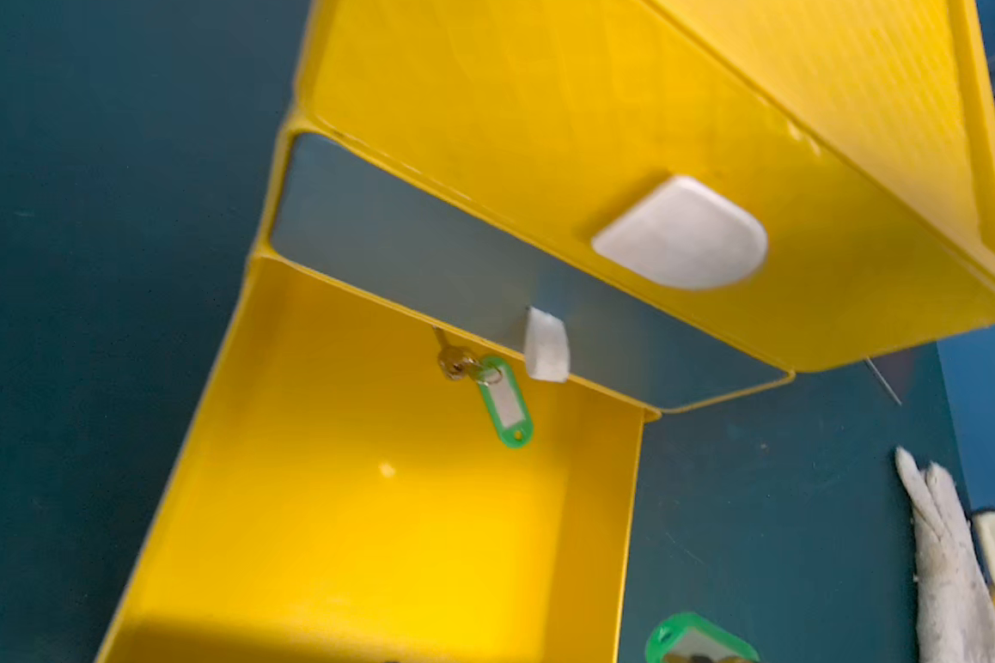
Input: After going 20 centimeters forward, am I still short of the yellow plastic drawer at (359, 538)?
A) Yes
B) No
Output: B
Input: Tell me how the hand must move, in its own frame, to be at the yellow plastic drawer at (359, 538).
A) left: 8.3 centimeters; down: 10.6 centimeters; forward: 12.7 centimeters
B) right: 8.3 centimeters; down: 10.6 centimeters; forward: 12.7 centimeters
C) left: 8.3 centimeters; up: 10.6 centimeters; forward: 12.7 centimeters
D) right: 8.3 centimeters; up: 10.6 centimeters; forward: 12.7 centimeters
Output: A
